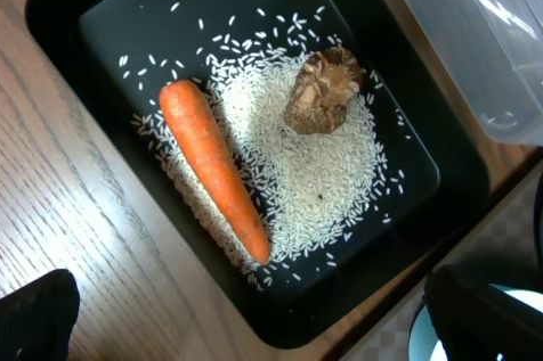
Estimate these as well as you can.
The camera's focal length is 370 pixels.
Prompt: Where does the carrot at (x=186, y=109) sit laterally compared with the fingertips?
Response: 1.6 in left

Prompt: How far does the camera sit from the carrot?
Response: 8.9 in

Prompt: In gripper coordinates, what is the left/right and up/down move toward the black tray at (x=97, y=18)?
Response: 4.1 in left and 1.8 in up

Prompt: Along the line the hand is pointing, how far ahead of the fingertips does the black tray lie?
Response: 7.5 in

